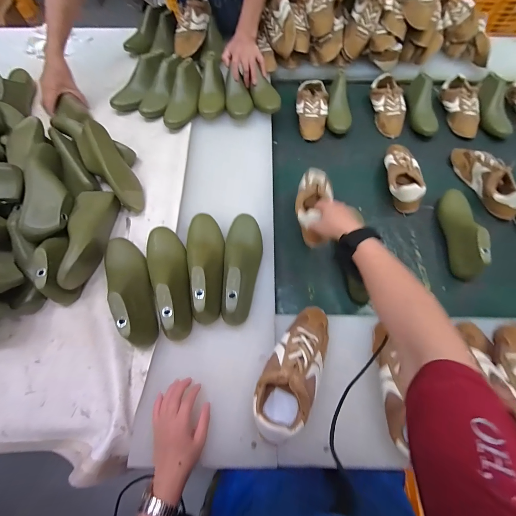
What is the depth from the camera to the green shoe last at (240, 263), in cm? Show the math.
Edges: (245, 213), (240, 324)
Real size across the line of sight ≈ 22.5 cm
Size in the image = √((245 − 240)² + (324 − 213)²) = 111 px
Focal length ≈ 250 px
Depth = focal length × real size / size in the image = 250 × 22.5 / 111 = 50.7 cm
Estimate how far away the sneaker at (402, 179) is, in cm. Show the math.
Edges: (394, 144), (414, 212)
Real size across the line of sight ≈ 19.1 cm
Size in the image = √((414 − 394)² + (212 − 144)²) = 71 px
Depth = focal length × real size / size in the image = 250 × 19.1 / 71 = 67.3 cm
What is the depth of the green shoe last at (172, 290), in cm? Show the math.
Edges: (163, 226), (176, 340)
Real size across the line of sight ≈ 22.6 cm
Size in the image = √((176 − 163)² + (340 − 226)²) = 115 px
Depth = focal length × real size / size in the image = 250 × 22.6 / 115 = 49.1 cm
